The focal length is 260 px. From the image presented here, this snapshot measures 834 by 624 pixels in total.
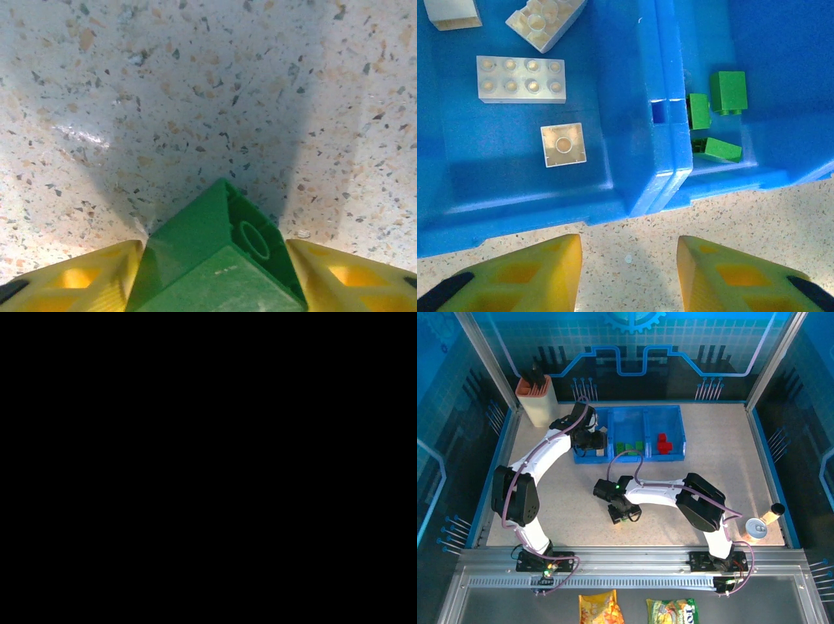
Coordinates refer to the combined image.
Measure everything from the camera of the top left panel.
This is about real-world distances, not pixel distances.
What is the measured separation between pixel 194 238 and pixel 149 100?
4.2cm

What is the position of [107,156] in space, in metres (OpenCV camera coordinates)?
(-0.033, -0.001, 0.082)

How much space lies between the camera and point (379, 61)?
0.071m

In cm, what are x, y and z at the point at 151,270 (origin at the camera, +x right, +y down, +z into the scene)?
(-1.7, 3.3, 7.5)

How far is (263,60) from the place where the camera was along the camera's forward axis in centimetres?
7.1

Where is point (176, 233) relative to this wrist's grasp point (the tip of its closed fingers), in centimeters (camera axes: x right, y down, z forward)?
(-1.2, -1.1, -1.2)

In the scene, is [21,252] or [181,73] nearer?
[181,73]

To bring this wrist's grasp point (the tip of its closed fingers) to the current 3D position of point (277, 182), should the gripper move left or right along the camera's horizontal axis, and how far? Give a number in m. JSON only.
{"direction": "right", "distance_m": 0.022}

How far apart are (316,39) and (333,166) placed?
1.56 inches

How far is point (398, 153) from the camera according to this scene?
8.2cm

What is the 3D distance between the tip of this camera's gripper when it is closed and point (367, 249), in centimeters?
5.9

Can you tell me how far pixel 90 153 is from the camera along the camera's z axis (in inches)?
3.19

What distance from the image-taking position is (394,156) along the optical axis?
0.269ft

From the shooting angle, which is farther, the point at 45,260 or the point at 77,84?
the point at 45,260

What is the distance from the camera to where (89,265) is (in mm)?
71

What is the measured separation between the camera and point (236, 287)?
64 mm

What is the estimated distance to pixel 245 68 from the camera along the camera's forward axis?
7.1cm

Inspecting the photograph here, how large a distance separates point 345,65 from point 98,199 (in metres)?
0.088

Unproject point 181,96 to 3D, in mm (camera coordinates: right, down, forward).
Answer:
(-8, -18, 74)

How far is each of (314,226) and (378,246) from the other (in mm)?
28

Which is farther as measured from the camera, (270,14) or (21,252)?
(21,252)

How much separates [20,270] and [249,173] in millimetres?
98

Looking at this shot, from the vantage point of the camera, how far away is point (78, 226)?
0.092 m

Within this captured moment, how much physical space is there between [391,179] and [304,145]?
1.33 inches
